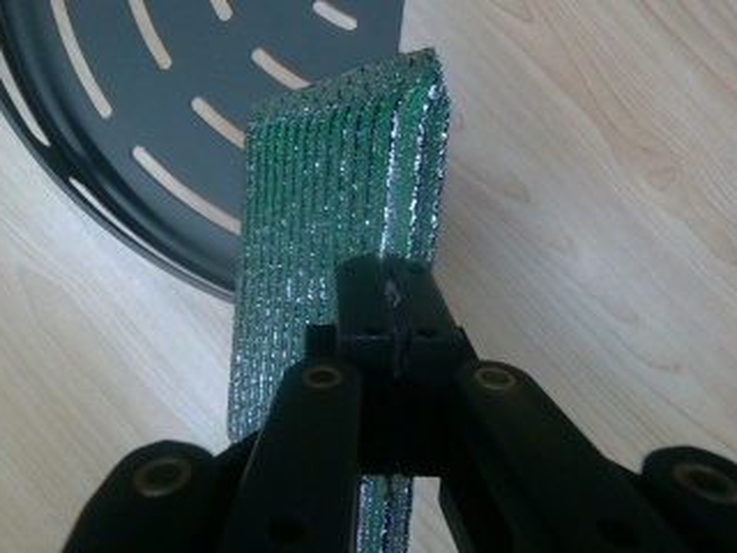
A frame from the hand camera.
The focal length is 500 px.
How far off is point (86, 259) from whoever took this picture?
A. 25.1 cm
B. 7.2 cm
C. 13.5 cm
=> A
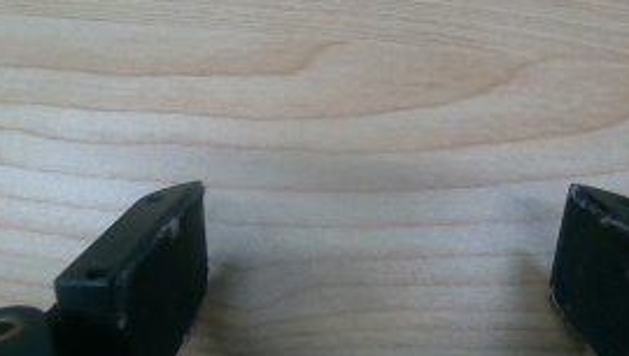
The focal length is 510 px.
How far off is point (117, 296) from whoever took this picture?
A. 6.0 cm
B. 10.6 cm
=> A
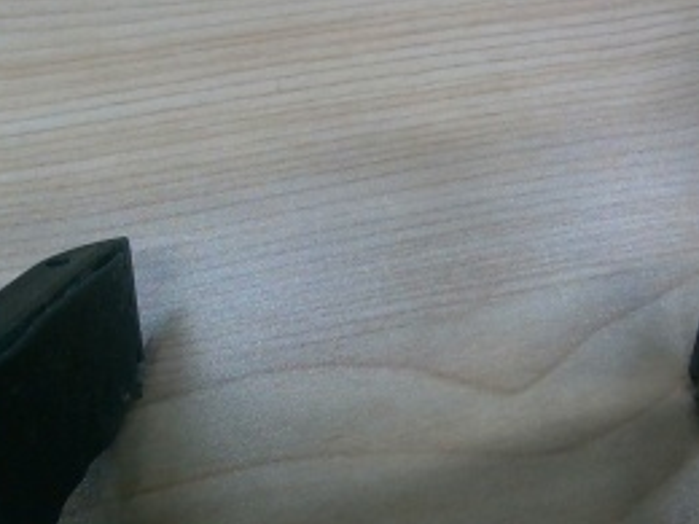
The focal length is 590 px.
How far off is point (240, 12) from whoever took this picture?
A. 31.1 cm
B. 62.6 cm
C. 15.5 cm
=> C
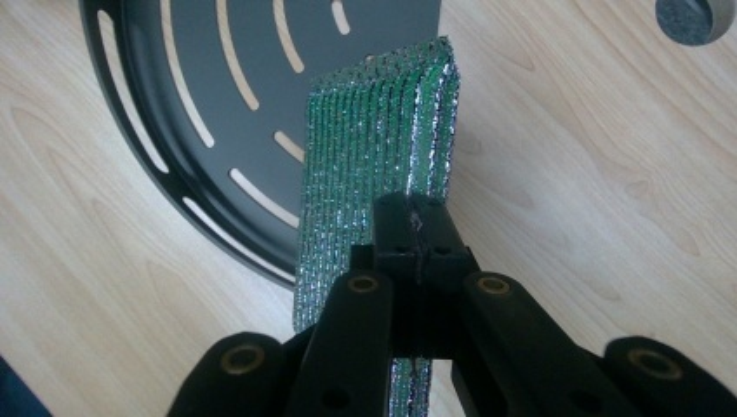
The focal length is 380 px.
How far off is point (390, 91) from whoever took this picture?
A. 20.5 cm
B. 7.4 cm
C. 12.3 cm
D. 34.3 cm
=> C
